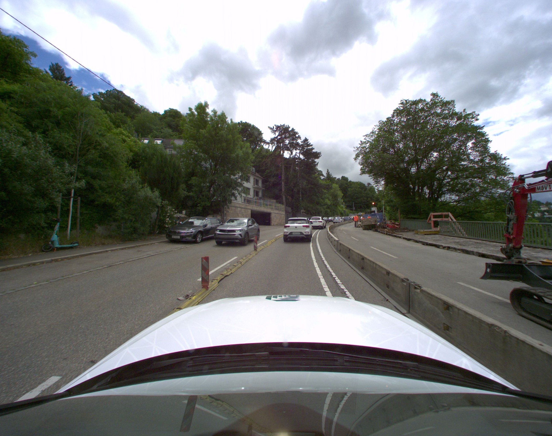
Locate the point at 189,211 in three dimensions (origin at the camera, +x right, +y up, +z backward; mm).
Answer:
(-9525, 504, -21684)

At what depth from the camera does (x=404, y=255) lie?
831cm

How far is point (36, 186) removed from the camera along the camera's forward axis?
266 inches

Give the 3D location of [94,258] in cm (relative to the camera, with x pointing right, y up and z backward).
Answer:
(-631, -140, -704)

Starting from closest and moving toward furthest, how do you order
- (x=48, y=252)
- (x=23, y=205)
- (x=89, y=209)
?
(x=23, y=205) < (x=48, y=252) < (x=89, y=209)

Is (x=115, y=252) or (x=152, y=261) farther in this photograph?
(x=115, y=252)

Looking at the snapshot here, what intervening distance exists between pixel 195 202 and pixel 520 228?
21.8 meters

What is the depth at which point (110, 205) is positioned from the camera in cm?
1121

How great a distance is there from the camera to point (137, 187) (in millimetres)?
10631

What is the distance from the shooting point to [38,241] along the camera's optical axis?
24.5ft

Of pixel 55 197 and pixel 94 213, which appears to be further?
pixel 94 213

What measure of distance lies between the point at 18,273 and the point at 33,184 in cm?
331

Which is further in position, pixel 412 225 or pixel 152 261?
pixel 412 225

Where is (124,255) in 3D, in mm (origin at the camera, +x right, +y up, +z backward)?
(-5834, -1422, -7742)

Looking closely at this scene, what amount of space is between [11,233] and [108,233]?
3854 millimetres

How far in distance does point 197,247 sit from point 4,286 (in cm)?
632

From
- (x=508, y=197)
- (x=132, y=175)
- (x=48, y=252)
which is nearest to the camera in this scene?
(x=508, y=197)

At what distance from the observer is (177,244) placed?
35.8ft

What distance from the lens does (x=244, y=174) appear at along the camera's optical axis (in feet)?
72.0

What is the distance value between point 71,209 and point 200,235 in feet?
18.3

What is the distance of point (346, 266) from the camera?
6490 mm

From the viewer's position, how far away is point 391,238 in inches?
575

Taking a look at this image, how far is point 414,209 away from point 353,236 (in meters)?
11.9
